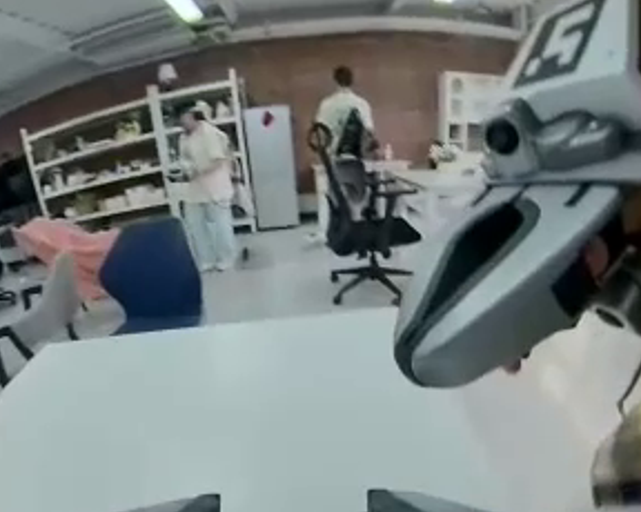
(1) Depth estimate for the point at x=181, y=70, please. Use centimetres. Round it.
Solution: 412 cm
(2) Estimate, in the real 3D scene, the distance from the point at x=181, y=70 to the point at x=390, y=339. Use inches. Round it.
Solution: 192 in
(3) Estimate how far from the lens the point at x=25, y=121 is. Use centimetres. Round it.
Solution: 386 cm
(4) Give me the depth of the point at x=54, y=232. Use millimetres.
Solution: 2027 mm
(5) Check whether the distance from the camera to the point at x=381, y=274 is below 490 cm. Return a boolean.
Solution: True
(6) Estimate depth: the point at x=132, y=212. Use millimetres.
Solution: 4337 mm
